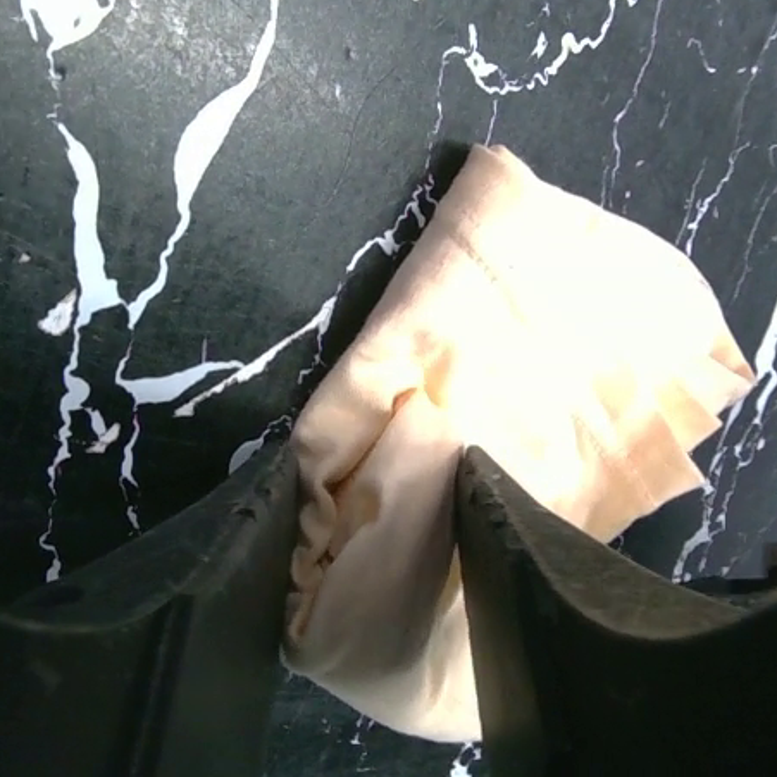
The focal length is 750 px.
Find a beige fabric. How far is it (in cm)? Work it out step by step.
Position in the image: (545, 350)
Edges: (339, 696), (643, 229)
Apparent span = √((643 − 339)² + (696 − 229)²) = 557 px
Actual span ≈ 11.5 cm
Distance = focal length × actual span ÷ apparent span = 750 × 11.5 ÷ 557 = 15.5 cm
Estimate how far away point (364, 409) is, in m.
0.137
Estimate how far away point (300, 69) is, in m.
0.126
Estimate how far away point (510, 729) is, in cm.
8.4
